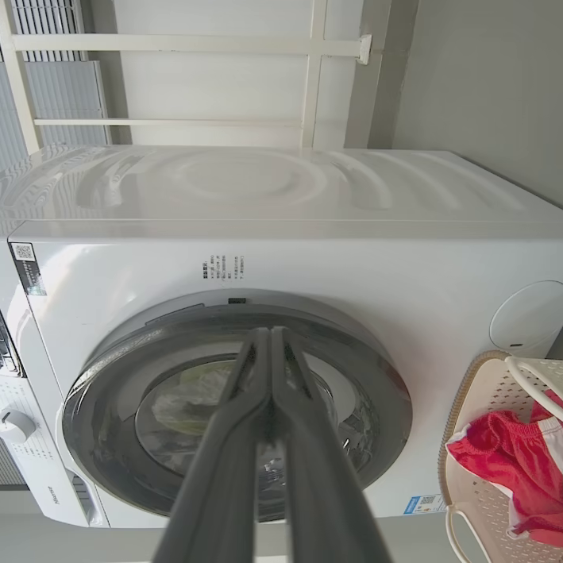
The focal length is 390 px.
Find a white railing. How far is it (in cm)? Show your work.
Pixel: (313, 48)
Edges: (7, 72), (320, 72)
Apparent size = 320 − 7 = 313 px
Actual size ≈ 86.3 cm
Depth = focal length × actual size / apparent size = 390 × 86.3 / 313 = 107.5 cm
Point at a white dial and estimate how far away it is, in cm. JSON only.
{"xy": [13, 425], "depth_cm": 58.7}
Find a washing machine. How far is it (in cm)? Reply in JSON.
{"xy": [109, 264], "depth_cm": 43.6}
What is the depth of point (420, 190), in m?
0.57
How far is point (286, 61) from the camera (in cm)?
117.6
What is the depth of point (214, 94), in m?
1.22
